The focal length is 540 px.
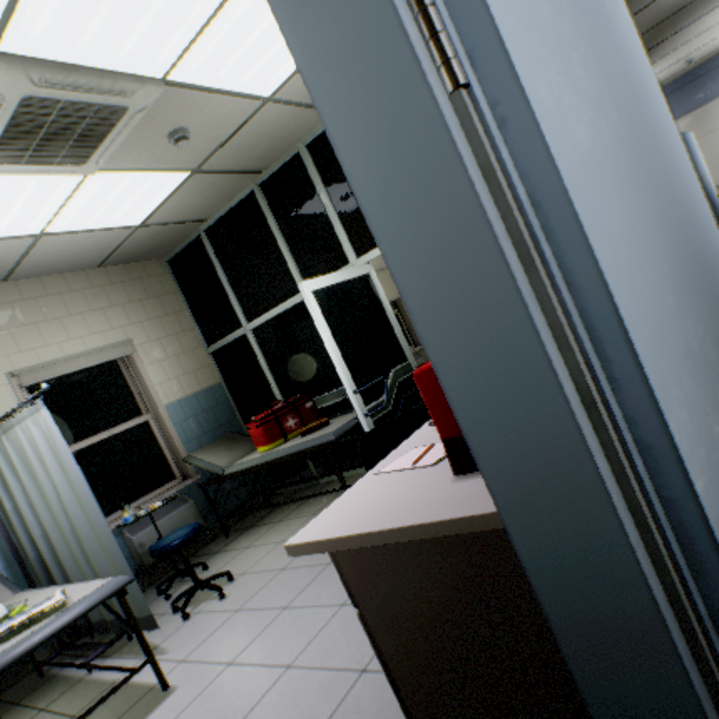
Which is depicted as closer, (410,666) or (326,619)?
(410,666)

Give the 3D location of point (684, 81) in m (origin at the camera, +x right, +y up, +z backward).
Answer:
(6.07, 5.18, -10.60)

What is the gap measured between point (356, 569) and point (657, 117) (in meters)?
1.68

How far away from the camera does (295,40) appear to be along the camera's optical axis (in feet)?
3.13

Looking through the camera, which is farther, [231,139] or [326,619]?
[231,139]

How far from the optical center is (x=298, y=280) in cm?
563

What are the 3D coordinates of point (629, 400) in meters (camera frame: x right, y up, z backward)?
(0.46, -0.07, -0.93)

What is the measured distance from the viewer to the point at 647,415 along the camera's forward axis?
0.92 metres

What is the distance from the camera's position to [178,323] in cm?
648

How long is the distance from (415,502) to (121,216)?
4.48 metres

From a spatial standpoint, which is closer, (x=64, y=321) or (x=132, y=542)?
(x=132, y=542)

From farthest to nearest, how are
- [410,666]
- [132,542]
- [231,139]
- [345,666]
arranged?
[132,542]
[231,139]
[345,666]
[410,666]

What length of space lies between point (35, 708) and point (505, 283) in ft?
14.2

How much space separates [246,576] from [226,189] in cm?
371

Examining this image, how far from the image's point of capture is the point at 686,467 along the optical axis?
35.8 inches

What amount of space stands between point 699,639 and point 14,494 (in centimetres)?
429

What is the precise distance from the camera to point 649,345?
97 centimetres

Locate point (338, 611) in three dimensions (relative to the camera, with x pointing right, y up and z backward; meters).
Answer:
(-0.12, -1.44, -2.97)

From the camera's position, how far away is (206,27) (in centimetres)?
308

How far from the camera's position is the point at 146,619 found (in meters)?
3.37

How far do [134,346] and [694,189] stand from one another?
5.45m

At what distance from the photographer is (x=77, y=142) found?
3.38m

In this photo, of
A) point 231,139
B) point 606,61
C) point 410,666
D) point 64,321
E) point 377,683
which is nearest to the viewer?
point 606,61
